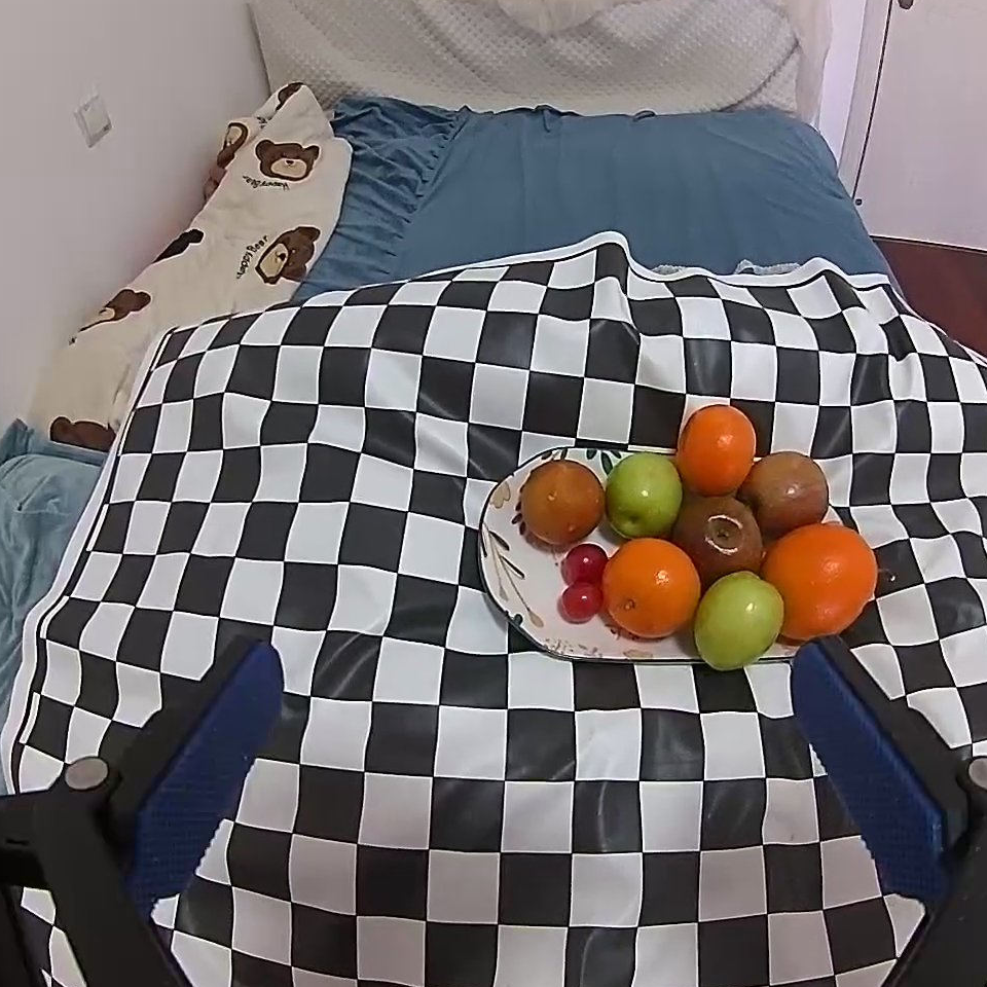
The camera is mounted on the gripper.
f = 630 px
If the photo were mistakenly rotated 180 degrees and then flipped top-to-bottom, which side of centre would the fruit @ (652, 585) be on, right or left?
Left.
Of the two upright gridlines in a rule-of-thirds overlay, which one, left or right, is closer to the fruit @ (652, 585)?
Right.
